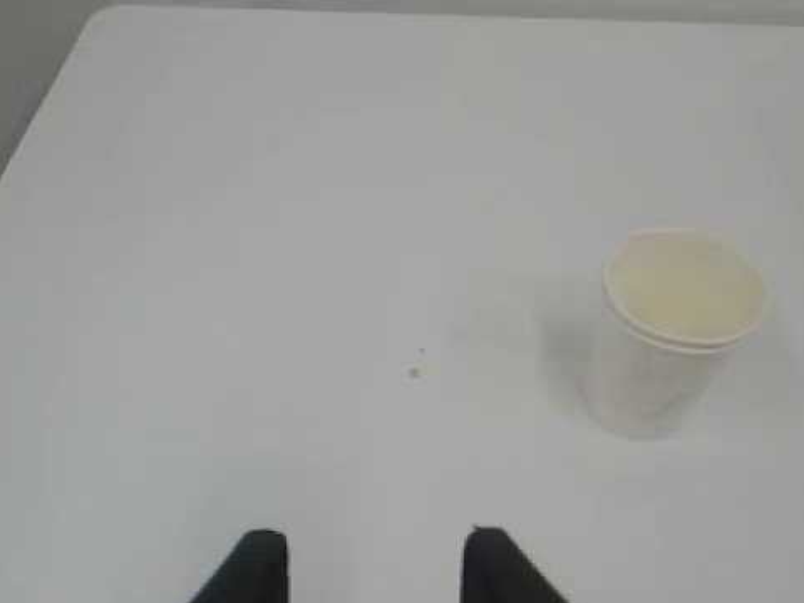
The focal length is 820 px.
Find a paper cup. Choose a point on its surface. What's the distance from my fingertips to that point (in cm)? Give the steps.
Where the fingertips would meet: pixel (375, 592), depth ≈ 12.0 cm
Paper cup: pixel (682, 293), depth ≈ 41.6 cm
Forward = object depth − fingertip depth = 41.6 − 12.0 = 29.6 cm
Right of the fingertips ≈ 16.0 cm
Down from the fingertips ≈ -7.2 cm
Straight-line distance = √(forward² + right² + down²) = √(29.6² + 16.0² + (-7.2)²) = 34.4 cm
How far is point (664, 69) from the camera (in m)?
0.627
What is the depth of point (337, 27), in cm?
67.4
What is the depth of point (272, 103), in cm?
61.2
